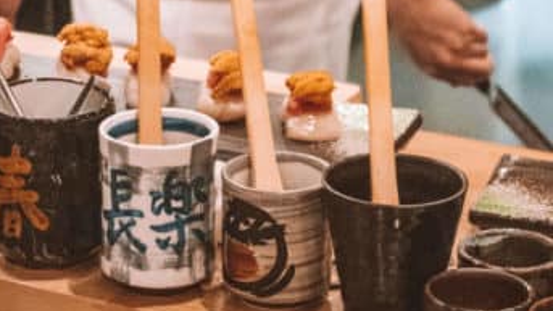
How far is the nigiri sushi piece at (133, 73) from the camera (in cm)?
191.0
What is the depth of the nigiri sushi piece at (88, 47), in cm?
192.1
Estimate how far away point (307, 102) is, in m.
1.853
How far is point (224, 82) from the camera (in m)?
1.883
